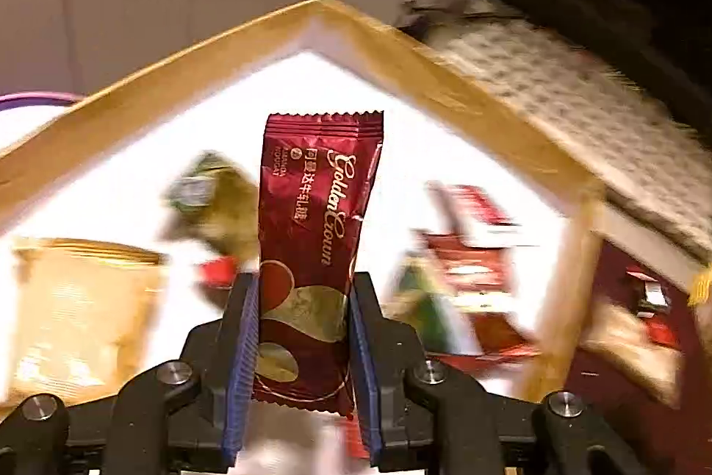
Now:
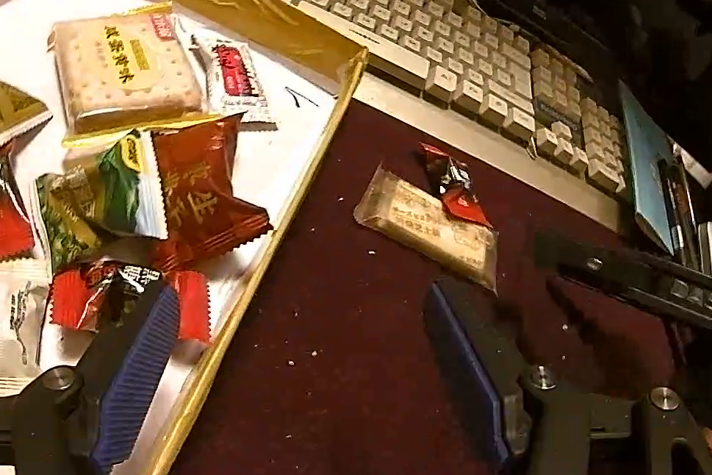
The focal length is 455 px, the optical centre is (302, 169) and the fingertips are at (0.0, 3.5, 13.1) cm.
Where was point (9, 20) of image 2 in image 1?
[246, 102]
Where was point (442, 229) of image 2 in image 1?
[643, 353]
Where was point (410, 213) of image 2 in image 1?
[620, 337]
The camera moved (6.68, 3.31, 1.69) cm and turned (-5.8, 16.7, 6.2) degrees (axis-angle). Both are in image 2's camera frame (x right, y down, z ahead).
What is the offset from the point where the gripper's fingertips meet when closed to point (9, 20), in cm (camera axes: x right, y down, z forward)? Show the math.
Same point in image 1: (246, 102)
Lens distortion: too large to triangulate
Depth by eye ≈ 23.0 cm
Right of the camera ≈ -18.3 cm
Down from the camera ≈ -9.2 cm
From the fingertips = (right, down, depth) − fingertips = (-18.3, -9.2, 23.0) − (0.0, 3.5, 13.1) = (-18.3, -12.7, 9.9) cm
Would closing now pinch that exact spot? no
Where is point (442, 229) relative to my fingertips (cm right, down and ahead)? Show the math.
Same point in image 1: (643, 353)
Lens distortion: too large to triangulate
Depth by eye ≈ 23.6 cm
Right of the camera ≈ 7.6 cm
Down from the camera ≈ 3.3 cm
From the fingertips = (right, down, depth) − fingertips = (7.6, 3.3, 23.6) − (0.0, 3.5, 13.1) = (7.6, -0.2, 10.5) cm
Would closing now pinch that exact spot? no
